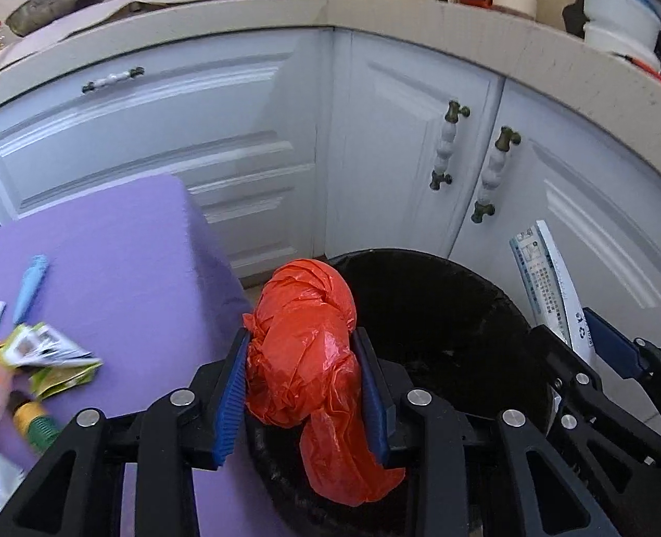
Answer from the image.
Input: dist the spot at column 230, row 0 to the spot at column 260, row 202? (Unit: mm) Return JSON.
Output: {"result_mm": 452}
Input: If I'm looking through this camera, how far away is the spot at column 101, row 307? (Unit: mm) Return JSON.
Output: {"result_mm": 170}
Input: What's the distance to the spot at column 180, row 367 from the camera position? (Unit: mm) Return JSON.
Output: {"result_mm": 150}
